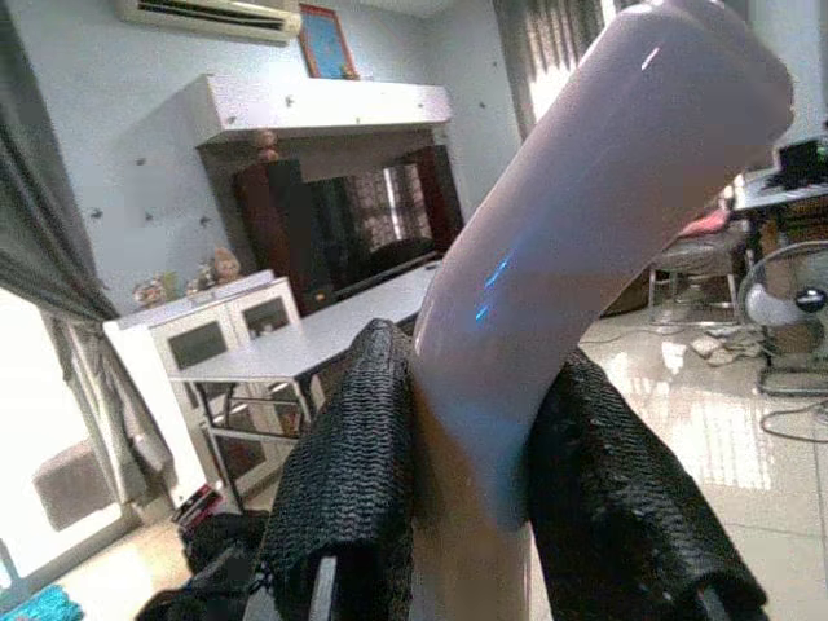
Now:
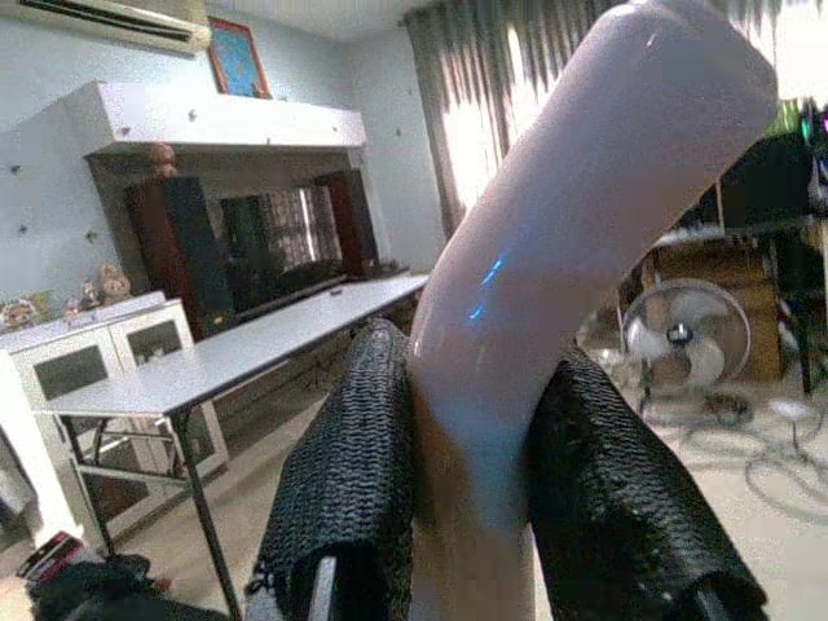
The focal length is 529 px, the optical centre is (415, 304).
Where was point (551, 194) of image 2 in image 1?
moved
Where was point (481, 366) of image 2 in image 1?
moved
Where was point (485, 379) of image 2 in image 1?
moved
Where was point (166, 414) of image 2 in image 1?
[292, 379]
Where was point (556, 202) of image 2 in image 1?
moved
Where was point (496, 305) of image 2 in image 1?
moved
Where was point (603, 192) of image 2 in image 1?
moved
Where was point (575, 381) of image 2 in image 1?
on the gripper
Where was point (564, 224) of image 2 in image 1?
moved
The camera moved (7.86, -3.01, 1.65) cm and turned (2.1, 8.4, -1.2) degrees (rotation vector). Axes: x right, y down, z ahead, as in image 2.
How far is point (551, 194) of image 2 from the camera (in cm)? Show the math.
Same point in image 1: it moved, so can't triangulate
Depth by eye ≈ 6.6 cm
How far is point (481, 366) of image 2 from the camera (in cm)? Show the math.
Same point in image 1: it moved, so can't triangulate
Depth by eye ≈ 6.9 cm
